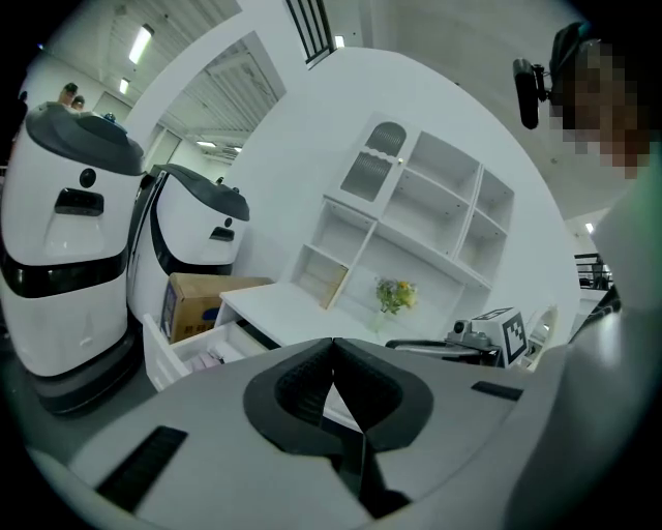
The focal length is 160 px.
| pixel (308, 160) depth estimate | 1076 mm. |
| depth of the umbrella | No umbrella in this image. |
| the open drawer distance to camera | 360 mm. |
